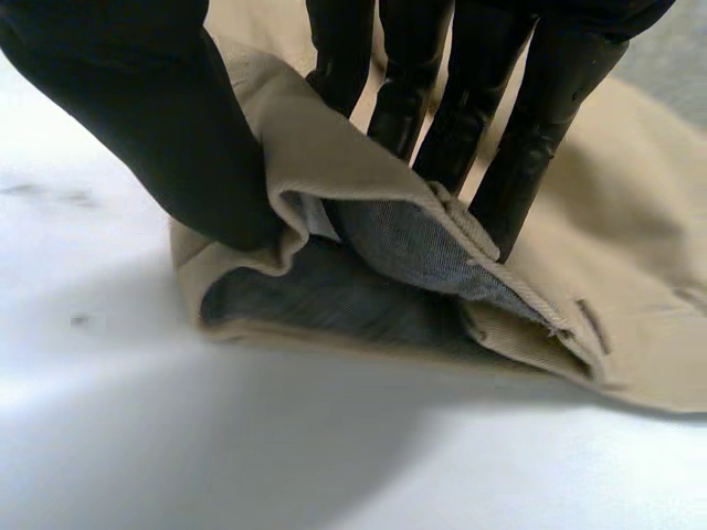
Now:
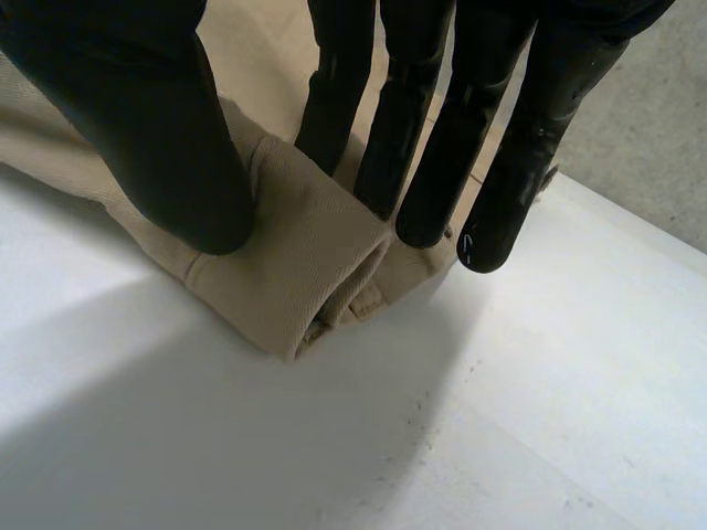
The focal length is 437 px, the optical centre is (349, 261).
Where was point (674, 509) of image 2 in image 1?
out of view
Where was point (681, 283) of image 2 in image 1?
out of view
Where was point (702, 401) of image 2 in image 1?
out of view
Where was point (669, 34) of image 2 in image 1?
out of view
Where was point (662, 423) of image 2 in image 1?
out of view
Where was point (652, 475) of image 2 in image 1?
out of view
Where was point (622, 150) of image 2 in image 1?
out of view
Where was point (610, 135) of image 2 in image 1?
out of view
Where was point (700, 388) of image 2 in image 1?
out of view
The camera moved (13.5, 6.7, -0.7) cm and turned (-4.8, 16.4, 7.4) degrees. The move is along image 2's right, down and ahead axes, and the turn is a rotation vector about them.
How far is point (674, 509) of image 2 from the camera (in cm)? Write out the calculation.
Same point in image 1: out of view, so can't triangulate
Estimated depth ≈ 13.5 cm
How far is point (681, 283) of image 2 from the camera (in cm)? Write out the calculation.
Same point in image 1: out of view, so can't triangulate
Estimated depth ≈ 35.5 cm
